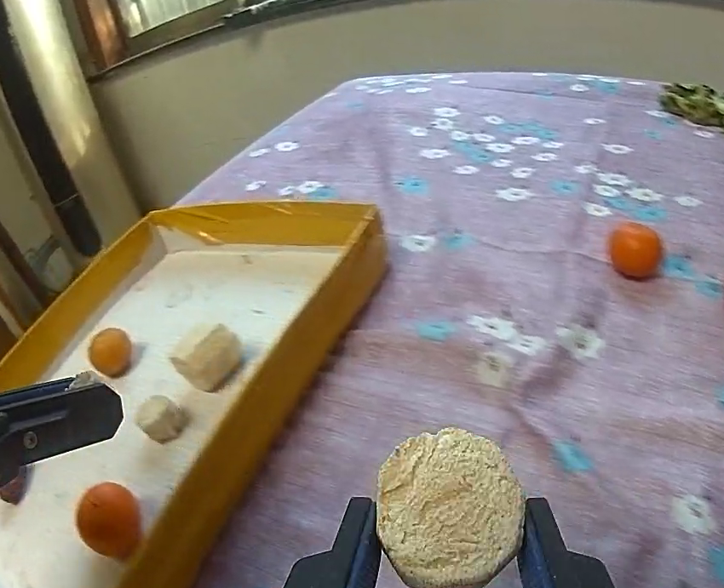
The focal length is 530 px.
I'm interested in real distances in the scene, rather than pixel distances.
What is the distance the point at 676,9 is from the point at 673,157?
2.914ft

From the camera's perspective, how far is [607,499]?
0.181m

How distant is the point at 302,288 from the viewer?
350mm

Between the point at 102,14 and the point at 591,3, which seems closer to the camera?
the point at 591,3

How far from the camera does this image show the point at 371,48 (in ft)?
4.446

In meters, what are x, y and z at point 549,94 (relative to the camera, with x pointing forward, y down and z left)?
(0.566, -0.245, -0.212)

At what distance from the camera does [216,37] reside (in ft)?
5.000

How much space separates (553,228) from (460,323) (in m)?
0.115

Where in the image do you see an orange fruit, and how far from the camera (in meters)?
[636,250], 0.271 meters

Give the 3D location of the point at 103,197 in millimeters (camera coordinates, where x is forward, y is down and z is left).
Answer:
(1816, -395, 993)

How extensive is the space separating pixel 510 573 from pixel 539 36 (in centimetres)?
128.6

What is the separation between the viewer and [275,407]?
0.809 ft

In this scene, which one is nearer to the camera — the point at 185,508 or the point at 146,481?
the point at 185,508

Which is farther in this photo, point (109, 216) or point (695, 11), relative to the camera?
point (109, 216)

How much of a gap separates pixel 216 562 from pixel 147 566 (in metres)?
0.040

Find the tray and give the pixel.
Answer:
(311, 337)

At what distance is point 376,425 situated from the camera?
0.245 meters

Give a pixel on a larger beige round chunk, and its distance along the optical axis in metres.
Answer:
(449, 514), 0.101 metres

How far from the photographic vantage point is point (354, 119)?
0.585 meters

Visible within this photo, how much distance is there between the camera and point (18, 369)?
1.078 feet
